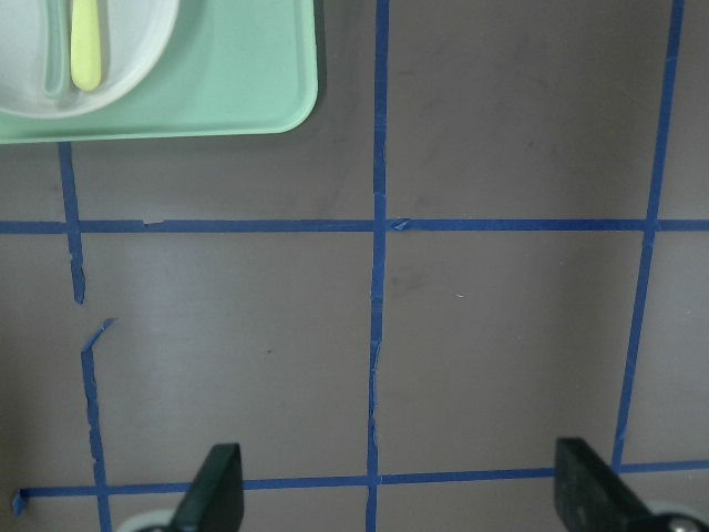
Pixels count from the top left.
Question: Would pulling the smooth mint-green tray near (x=235, y=72) to the left bring it closer to the centre of the photo?
Answer: no

Question: Which way should the plate near (x=136, y=27) slide to reach the nearer side edge of the photo, right or left?
Answer: left

Question: Which image half, left or right, should the arm drop a lid in so it shares a side with the part of the smooth mint-green tray near (x=235, y=72)?
Answer: left

